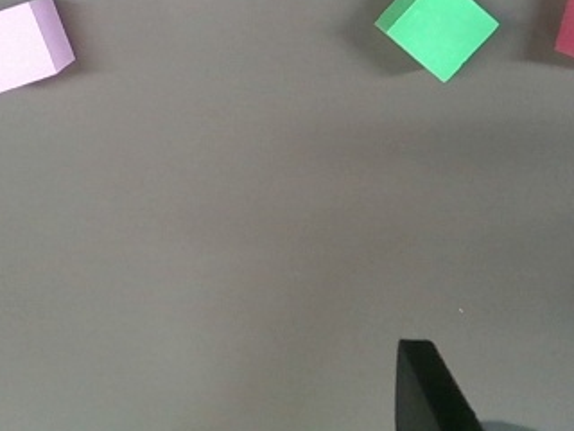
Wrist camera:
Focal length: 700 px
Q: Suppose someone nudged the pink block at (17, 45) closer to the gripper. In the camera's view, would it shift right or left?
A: right
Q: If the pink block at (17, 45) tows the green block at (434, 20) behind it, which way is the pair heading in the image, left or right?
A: left
